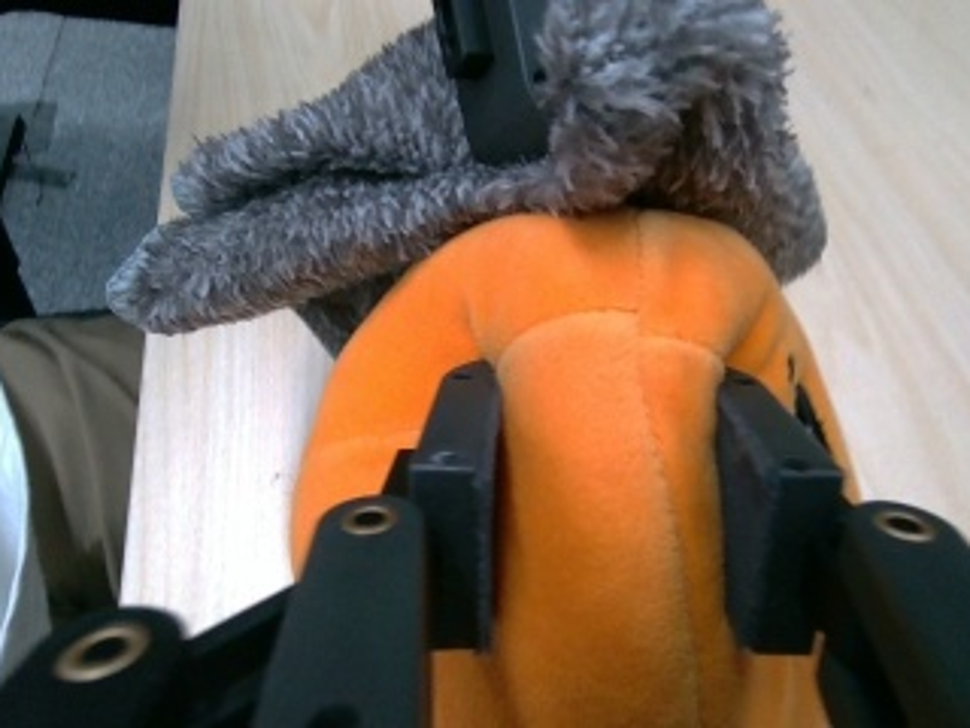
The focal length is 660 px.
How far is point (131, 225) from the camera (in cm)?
109.9
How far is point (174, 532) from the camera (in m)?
0.191
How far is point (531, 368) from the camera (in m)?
0.087
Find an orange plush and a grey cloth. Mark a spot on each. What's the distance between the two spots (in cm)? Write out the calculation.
Orange plush: at (613, 304), depth ≈ 8.8 cm
Grey cloth: at (322, 195), depth ≈ 12.3 cm
Offset in the image plane ≈ 5.5 cm
Depth offset = 12.3 - 8.8 = 3.5 cm
Distance = √(offset in the image plane² + depth offset²) = √(5.5² + 3.5²) = 6.5 cm
